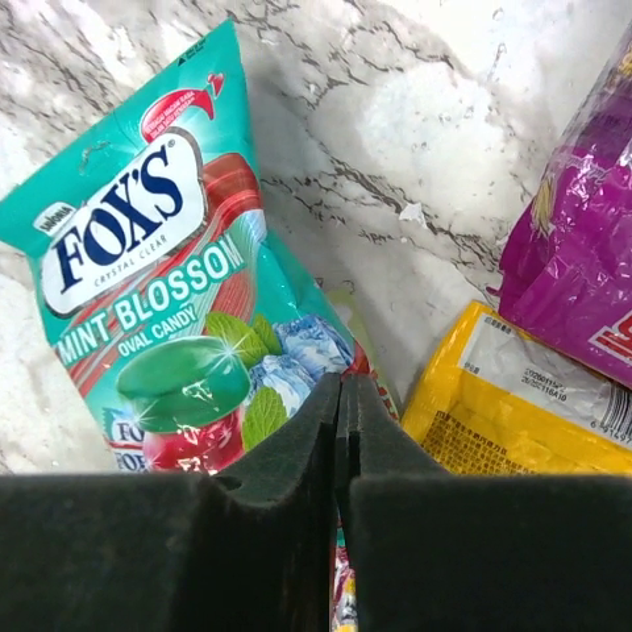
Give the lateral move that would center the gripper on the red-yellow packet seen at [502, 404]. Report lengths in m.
Right: 0.054 m.
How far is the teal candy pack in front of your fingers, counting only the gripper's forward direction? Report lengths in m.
About 0.024 m.
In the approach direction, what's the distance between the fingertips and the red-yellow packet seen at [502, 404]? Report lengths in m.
About 0.011 m.
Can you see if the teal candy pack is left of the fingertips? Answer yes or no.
Yes.
